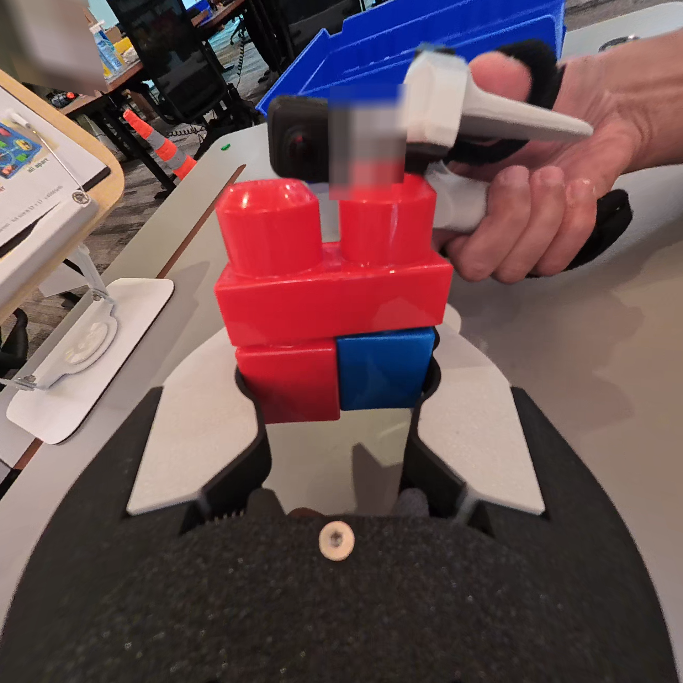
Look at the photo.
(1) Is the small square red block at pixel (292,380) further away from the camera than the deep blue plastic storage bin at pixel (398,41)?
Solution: No.
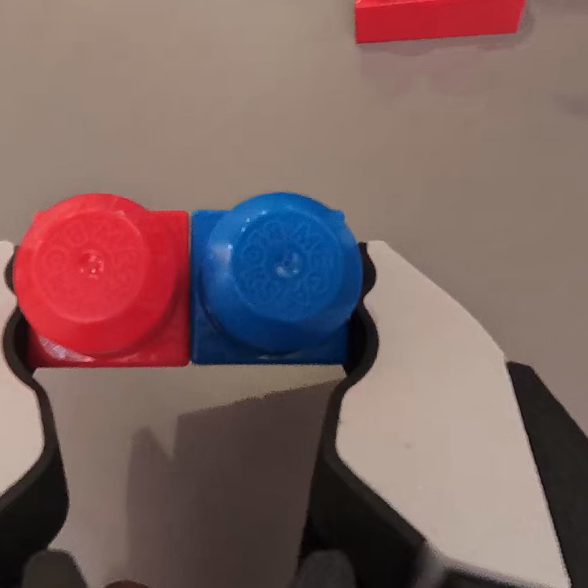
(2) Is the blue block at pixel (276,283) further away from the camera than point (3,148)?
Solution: No.
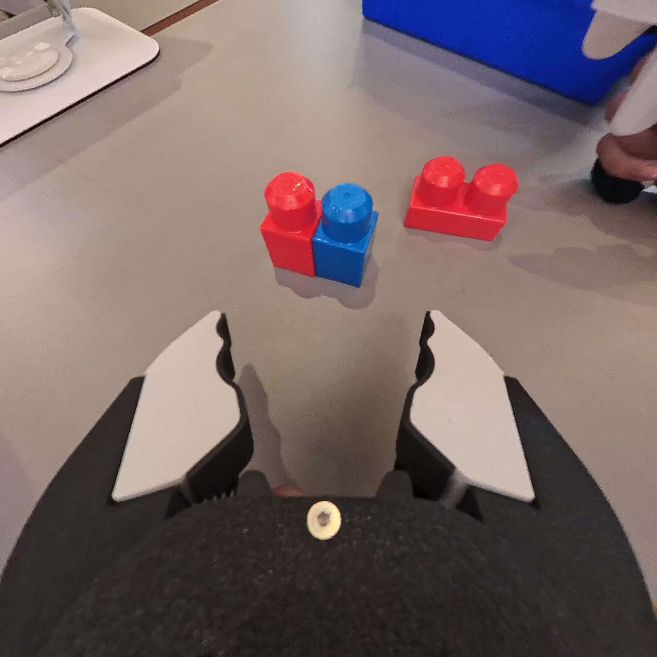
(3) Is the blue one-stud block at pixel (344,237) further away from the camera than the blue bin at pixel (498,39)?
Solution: No.
